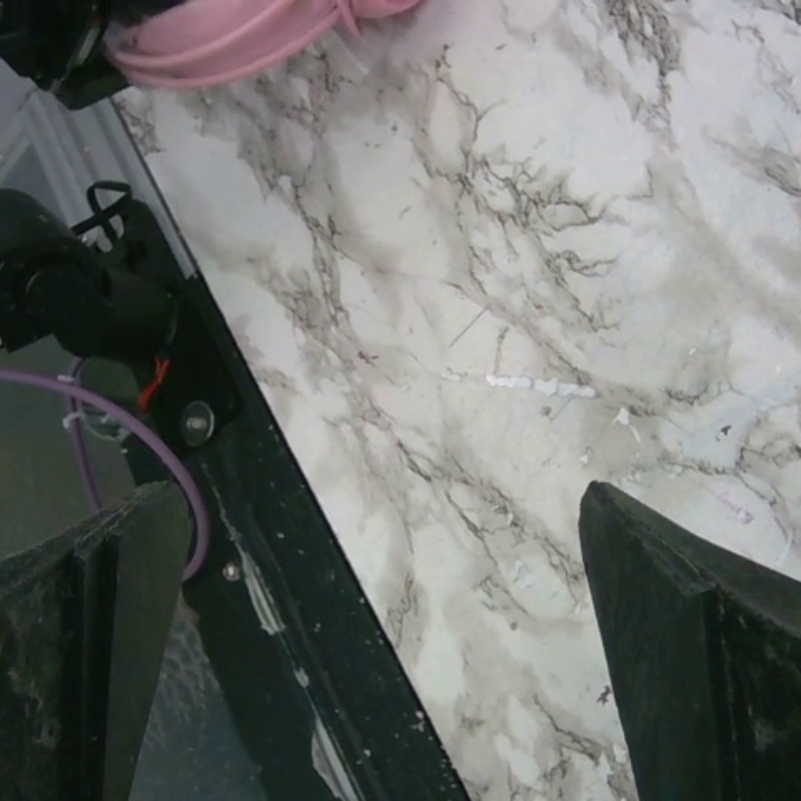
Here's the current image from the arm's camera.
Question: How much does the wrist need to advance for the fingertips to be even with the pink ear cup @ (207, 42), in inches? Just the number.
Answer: 11.9

